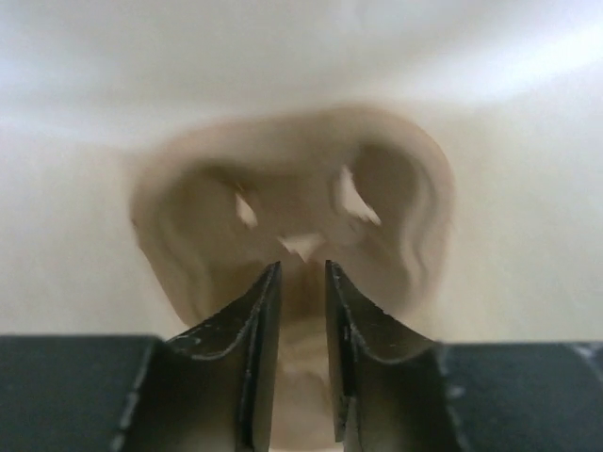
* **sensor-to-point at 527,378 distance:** 0.032 m.
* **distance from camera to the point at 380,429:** 0.061 m.
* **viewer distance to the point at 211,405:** 0.055 m.
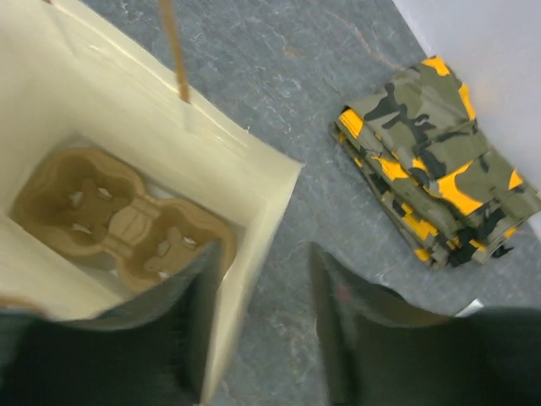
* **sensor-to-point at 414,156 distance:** 0.467 m.
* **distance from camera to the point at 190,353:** 0.091 m.
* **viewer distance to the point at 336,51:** 0.545 m.
